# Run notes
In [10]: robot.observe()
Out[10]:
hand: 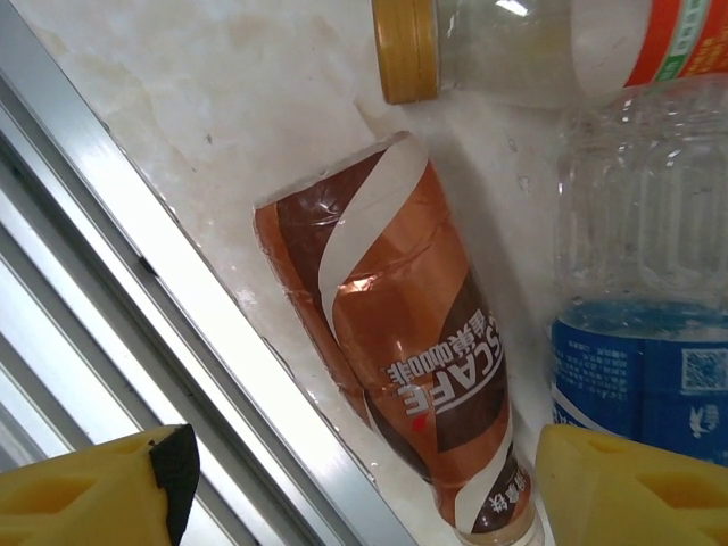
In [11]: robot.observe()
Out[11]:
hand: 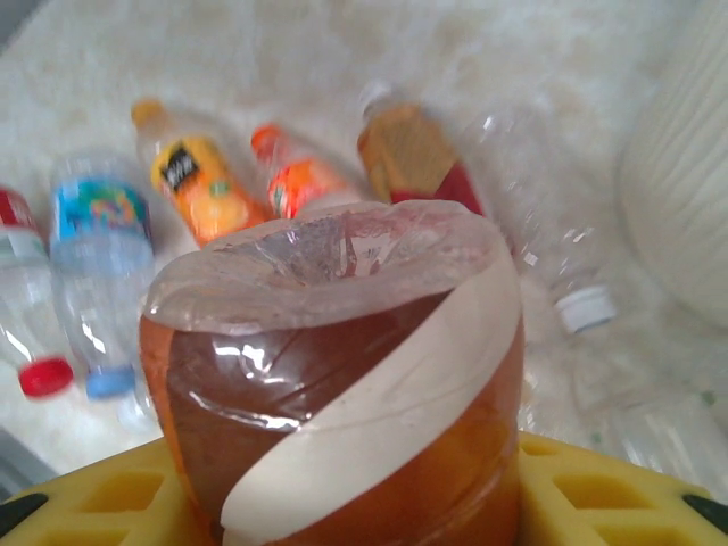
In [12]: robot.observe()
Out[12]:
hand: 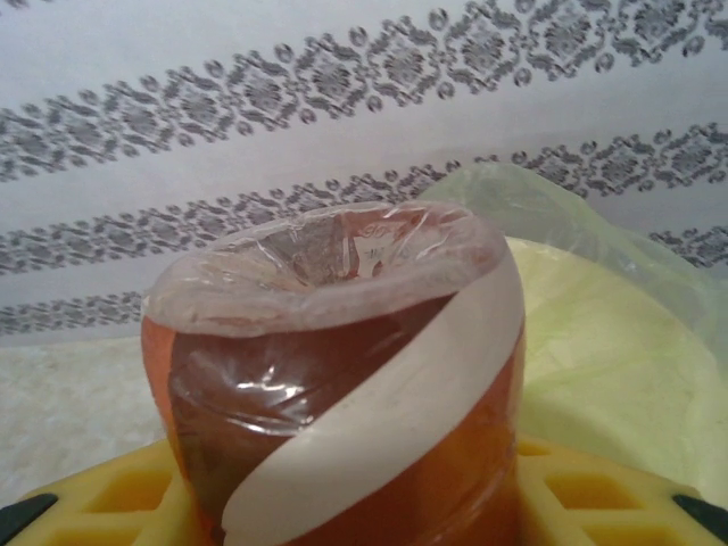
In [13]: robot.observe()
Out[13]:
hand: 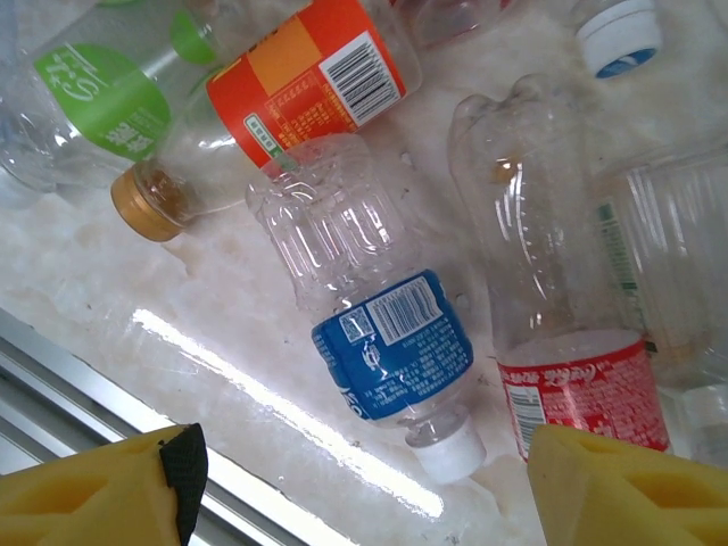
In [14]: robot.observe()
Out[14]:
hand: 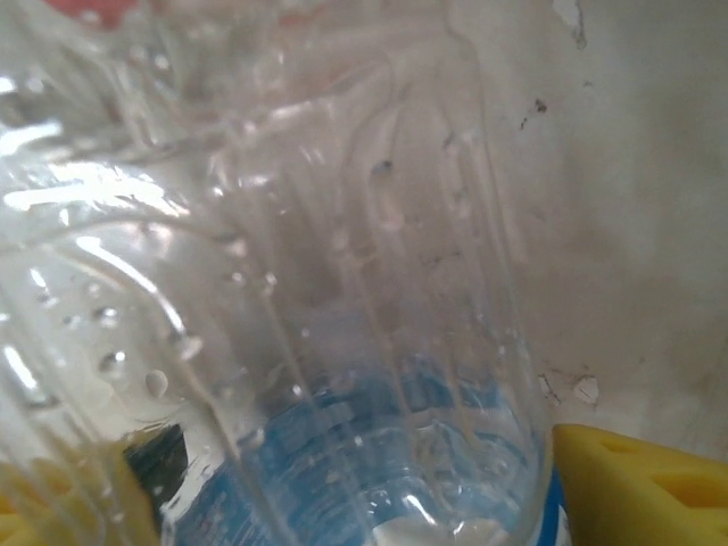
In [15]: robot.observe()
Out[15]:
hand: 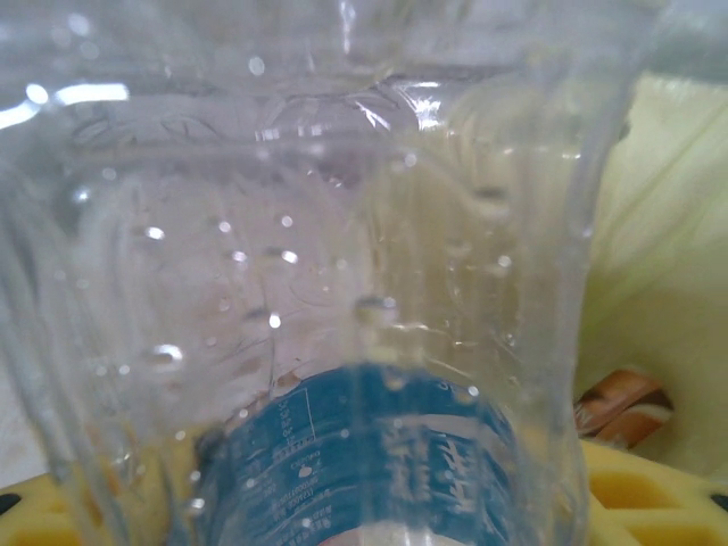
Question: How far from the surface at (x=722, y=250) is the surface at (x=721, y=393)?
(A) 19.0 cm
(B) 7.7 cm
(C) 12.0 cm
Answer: C

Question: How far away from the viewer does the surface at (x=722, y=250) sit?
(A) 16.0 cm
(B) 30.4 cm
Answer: B

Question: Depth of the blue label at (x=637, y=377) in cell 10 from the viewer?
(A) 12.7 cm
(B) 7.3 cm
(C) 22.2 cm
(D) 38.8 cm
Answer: A

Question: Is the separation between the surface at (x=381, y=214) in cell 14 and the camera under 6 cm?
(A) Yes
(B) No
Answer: B

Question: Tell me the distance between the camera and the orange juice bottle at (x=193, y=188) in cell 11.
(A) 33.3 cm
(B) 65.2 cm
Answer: A

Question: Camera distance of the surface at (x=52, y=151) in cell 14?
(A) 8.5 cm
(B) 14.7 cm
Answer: A

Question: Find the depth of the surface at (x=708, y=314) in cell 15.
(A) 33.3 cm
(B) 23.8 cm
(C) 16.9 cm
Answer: A

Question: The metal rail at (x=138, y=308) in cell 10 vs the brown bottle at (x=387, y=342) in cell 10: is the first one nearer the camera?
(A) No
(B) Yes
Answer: A

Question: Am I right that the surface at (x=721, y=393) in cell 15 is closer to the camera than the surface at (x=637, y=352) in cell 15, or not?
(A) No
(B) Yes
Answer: B

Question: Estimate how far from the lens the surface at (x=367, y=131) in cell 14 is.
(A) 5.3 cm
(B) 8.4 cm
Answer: B

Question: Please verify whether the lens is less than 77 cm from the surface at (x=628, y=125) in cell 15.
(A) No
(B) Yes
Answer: B

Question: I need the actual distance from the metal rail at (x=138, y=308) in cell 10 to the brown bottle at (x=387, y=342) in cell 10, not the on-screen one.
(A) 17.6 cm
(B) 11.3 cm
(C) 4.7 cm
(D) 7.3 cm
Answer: B

